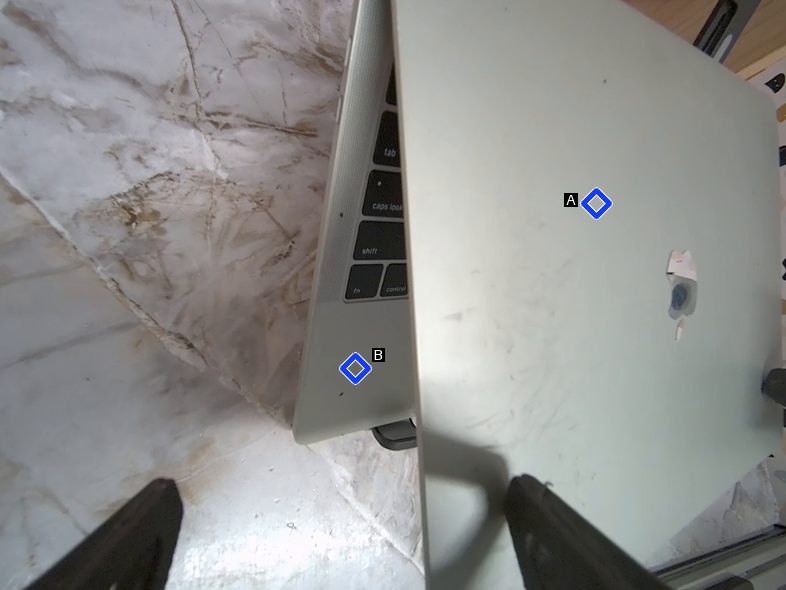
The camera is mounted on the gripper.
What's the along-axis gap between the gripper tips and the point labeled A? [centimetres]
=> Around 5.6 centimeters forward.
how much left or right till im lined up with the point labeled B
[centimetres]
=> Something like 0.5 centimeters to the right.
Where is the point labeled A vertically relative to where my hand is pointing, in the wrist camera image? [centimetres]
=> 6.6 centimeters up.
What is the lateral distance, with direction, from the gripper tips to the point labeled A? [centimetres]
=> 8.7 centimeters to the right, more or less.
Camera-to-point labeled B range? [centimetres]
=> Maybe 18.2 centimeters.
